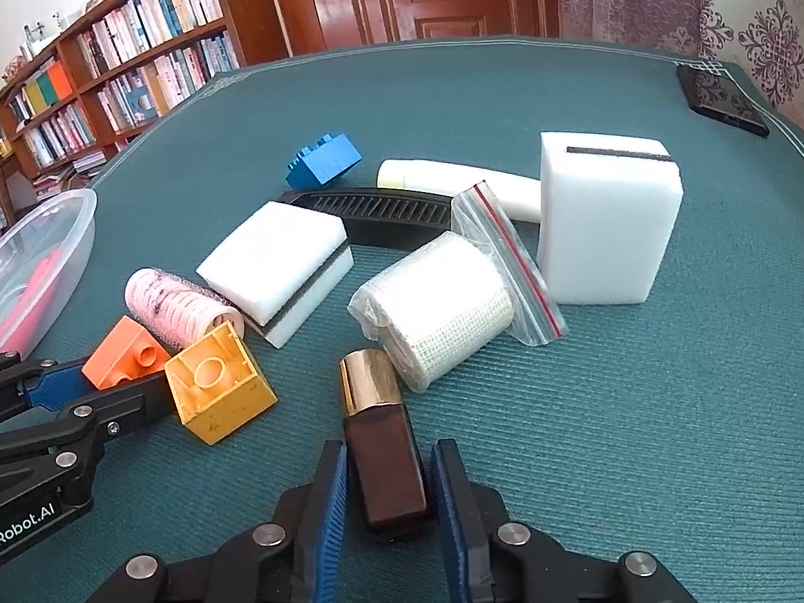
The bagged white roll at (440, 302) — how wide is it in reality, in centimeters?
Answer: 4.1 cm.
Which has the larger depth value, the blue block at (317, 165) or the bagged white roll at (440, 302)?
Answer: The blue block.
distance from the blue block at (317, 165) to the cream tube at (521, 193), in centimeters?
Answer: 10.4 cm.
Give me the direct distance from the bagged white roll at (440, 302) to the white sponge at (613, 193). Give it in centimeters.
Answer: 6.5 cm.
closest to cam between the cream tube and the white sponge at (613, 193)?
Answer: The white sponge.
